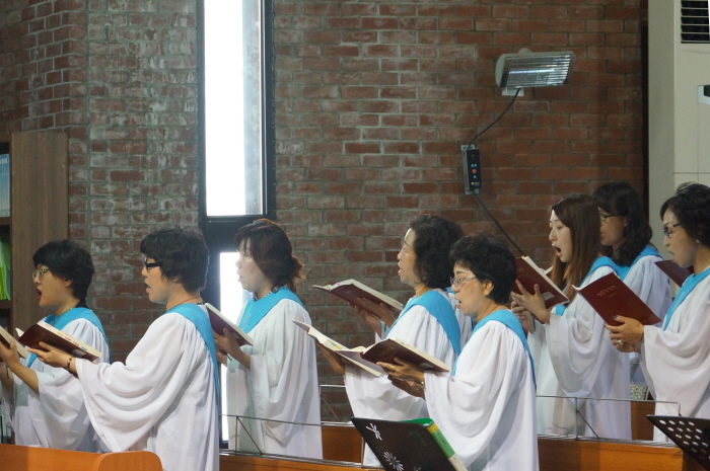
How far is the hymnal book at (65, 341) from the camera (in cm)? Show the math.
Edge pixels: (19, 338), (100, 356)
Real size ≈ 27.1 cm
Size in pixels = √((100 - 19)² + (356 - 338)²) = 83 px
Focal length ≈ 2590 px
Distance = focal length · real size / size in pixels = 2590 · 27.1 / 83 = 845.7 cm
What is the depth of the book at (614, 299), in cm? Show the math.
Edge pixels: (577, 289), (661, 321)
Real size ≈ 28.9 cm
Size in pixels = √((661 - 577)² + (321 - 289)²) = 90 px
Distance = focal length · real size / size in pixels = 2590 · 28.9 / 90 = 831.7 cm
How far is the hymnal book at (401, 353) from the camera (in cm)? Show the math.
Edge pixels: (360, 354), (449, 367)
Real size ≈ 29.1 cm
Size in pixels = √((449 - 360)² + (367 - 354)²) = 90 px
Distance = focal length · real size / size in pixels = 2590 · 29.1 / 90 = 837.4 cm
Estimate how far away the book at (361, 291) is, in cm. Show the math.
Edge pixels: (313, 285), (403, 306)
Real size ≈ 33.4 cm
Size in pixels = √((403 - 313)² + (306 - 285)²) = 92 px
Distance = focal length · real size / size in pixels = 2590 · 33.4 / 92 = 940.3 cm
